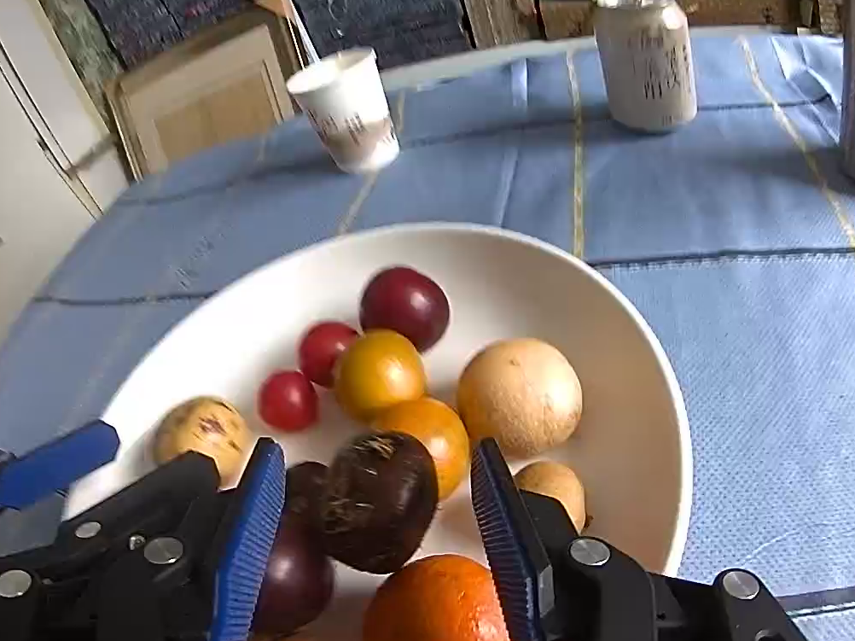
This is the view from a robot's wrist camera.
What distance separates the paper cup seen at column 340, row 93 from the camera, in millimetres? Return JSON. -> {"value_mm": 356}
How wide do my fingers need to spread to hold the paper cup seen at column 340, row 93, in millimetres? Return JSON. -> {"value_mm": 60}
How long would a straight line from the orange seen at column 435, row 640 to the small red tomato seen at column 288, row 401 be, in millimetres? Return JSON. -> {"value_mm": 126}
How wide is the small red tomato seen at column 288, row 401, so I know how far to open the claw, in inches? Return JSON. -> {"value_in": 1.0}
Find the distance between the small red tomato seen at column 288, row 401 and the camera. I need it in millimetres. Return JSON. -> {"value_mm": 217}
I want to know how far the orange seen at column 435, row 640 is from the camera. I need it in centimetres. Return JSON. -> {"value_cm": 11.1}
